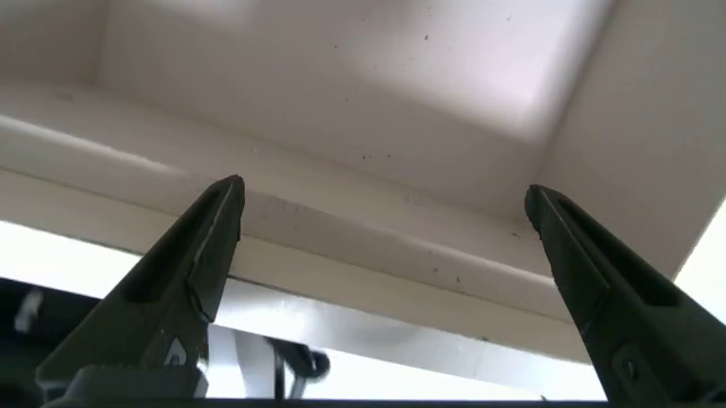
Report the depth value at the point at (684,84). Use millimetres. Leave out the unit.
194
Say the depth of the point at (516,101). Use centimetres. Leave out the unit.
27.3
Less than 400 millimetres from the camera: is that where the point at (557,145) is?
Yes
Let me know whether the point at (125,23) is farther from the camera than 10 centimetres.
Yes
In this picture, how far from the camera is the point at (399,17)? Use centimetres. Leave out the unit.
24.7
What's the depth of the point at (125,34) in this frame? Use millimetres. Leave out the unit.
233
